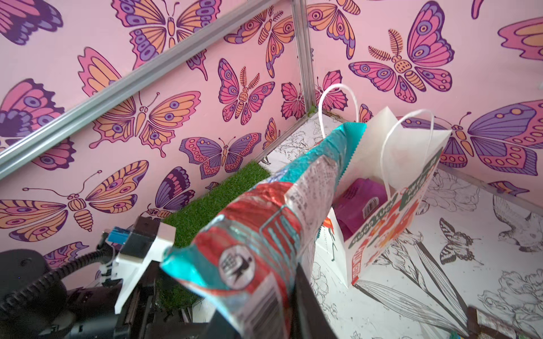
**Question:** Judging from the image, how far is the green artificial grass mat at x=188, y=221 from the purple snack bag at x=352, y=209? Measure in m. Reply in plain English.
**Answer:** The vector from the green artificial grass mat at x=188, y=221 to the purple snack bag at x=352, y=209 has a length of 0.494 m.

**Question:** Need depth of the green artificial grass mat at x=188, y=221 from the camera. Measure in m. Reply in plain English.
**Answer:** The estimated depth of the green artificial grass mat at x=188, y=221 from the camera is 0.616 m.

